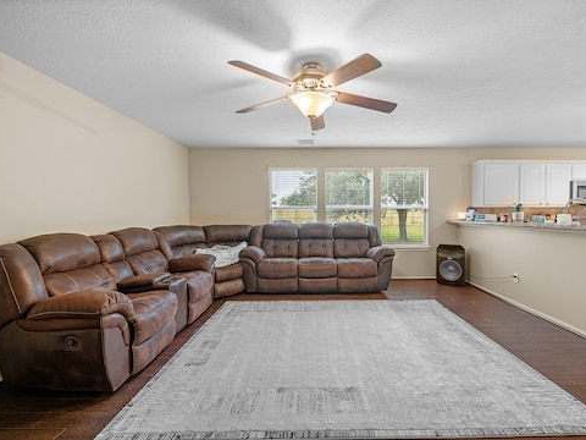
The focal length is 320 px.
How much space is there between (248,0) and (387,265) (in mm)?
3965

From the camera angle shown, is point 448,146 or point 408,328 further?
point 448,146

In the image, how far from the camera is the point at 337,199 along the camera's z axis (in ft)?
19.8

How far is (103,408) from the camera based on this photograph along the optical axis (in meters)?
2.13

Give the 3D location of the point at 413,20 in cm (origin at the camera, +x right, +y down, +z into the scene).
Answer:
(76, -125, 194)

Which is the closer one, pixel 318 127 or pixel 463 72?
pixel 463 72

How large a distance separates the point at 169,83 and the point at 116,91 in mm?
649

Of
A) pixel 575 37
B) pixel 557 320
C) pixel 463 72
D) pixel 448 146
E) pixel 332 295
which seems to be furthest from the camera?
pixel 448 146

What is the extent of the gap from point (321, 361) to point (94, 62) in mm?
3041

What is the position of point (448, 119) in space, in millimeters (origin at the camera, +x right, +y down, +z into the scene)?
(2035, -1307, 3992)

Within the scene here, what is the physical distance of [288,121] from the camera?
4.24m

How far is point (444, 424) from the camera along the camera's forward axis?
1.77 metres

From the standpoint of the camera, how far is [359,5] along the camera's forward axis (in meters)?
1.83

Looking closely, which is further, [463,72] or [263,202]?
[263,202]

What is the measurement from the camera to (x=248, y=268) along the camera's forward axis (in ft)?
16.0

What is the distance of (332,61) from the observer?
2.50 metres

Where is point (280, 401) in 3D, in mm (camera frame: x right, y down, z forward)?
(-74, 1178, 2081)

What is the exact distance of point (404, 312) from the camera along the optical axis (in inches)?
149

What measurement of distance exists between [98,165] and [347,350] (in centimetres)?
329

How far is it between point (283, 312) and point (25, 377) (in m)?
2.35

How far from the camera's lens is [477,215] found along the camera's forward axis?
5.30 metres

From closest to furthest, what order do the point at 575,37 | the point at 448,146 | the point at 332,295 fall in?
the point at 575,37
the point at 332,295
the point at 448,146

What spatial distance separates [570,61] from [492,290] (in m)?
3.28
